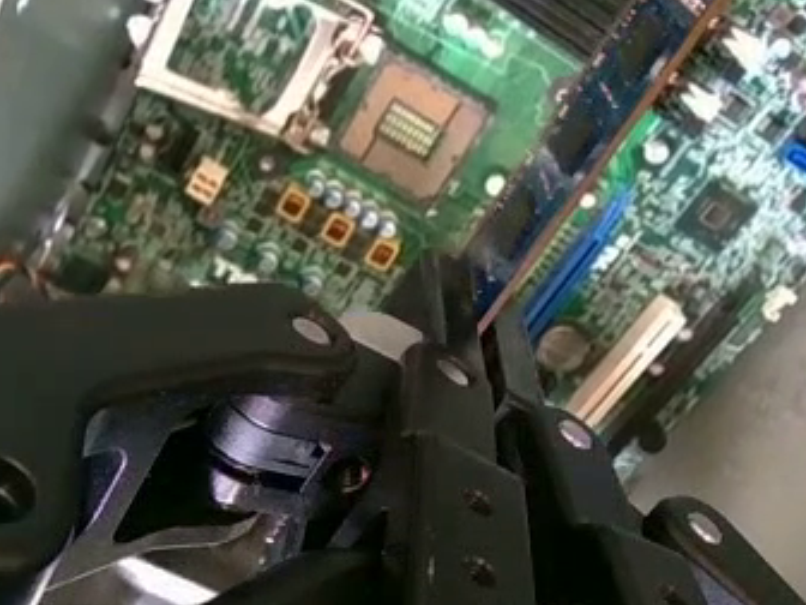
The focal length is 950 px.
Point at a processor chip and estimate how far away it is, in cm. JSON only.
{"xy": [411, 133], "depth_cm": 33.0}
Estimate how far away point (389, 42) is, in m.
0.314
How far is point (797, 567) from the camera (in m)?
0.298
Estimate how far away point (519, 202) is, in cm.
15.1
